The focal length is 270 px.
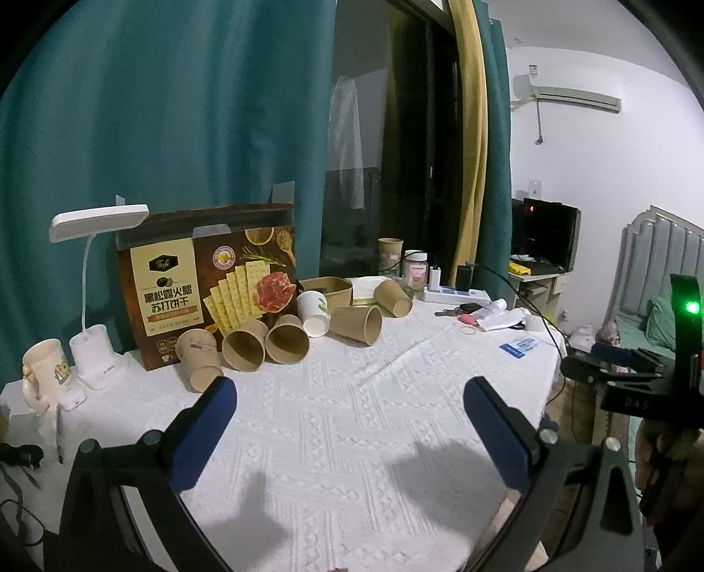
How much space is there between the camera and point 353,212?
4.895 ft

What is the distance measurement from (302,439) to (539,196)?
2.196 metres

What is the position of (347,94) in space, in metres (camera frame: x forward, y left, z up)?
(1.301, 0.007, 1.252)

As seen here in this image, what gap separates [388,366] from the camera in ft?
1.456

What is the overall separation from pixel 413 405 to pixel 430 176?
1.122 meters

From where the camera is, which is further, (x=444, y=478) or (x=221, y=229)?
(x=221, y=229)

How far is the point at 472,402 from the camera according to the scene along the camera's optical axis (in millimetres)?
97

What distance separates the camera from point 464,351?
1.589 ft

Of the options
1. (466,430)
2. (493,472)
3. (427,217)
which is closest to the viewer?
(493,472)

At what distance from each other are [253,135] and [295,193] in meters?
0.170

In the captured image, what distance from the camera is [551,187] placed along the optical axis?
1.530 meters

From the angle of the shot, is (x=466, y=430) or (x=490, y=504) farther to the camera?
(x=466, y=430)

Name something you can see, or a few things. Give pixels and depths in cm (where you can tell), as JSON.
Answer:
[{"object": "white tablecloth", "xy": [352, 423], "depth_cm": 32.4}, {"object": "white desk lamp", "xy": [95, 352]}, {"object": "mug", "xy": [42, 374]}, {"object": "cracker box", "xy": [207, 282], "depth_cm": 41.5}, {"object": "white paper cup", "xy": [313, 314], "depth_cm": 51.9}]

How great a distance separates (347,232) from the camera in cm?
153.2

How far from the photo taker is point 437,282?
72.1 cm

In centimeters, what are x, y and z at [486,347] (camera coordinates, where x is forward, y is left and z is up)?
(49.6, -28.1, -9.7)

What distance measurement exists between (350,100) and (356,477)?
1.748m

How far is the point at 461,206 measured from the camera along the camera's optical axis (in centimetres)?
105.0
